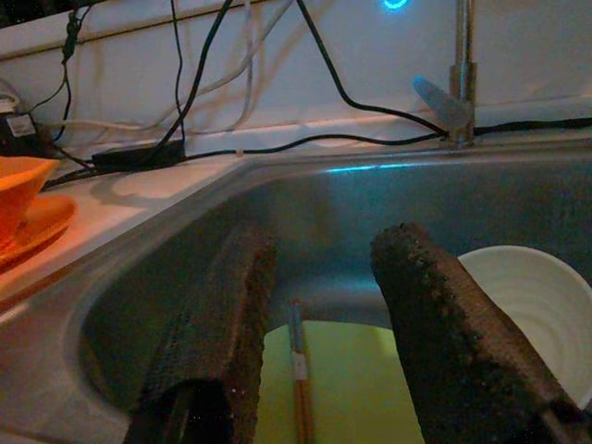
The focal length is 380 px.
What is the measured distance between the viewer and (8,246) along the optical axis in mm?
299

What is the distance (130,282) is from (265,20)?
0.38 m

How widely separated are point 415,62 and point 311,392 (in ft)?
1.29

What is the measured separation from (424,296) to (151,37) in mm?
597

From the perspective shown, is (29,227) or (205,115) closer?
(29,227)

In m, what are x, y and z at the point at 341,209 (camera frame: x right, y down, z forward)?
(0.056, -0.011, 0.462)

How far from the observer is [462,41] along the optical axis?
1.322 ft

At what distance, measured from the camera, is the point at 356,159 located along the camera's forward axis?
1.497 ft

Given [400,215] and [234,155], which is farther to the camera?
[234,155]

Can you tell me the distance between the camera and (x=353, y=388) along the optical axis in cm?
32.6

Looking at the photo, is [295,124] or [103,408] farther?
[295,124]

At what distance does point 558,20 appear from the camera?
408 millimetres

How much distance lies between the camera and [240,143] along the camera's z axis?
0.58 m

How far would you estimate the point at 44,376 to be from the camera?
0.15 m

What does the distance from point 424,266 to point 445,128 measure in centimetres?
44.2

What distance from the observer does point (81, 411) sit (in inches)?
5.17

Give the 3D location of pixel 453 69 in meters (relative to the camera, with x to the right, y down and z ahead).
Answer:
(0.177, -0.168, 0.419)

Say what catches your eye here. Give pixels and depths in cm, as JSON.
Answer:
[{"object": "white bowl", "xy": [528, 296], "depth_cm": 32.5}, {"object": "green plate", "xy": [342, 388], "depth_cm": 32.9}, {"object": "thin stick-like utensil", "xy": [298, 366], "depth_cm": 36.1}]
